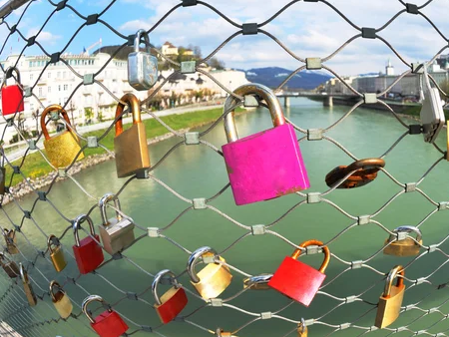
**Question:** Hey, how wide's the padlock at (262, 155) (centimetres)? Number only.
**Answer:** 5.2

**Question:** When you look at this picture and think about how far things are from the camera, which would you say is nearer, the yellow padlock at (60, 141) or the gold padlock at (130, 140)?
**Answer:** gold padlock

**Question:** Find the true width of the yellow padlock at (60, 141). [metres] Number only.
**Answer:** 0.032

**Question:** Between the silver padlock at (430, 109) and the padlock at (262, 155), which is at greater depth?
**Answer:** silver padlock

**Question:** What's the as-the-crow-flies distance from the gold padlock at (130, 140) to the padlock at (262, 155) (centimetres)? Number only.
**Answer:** 10.7

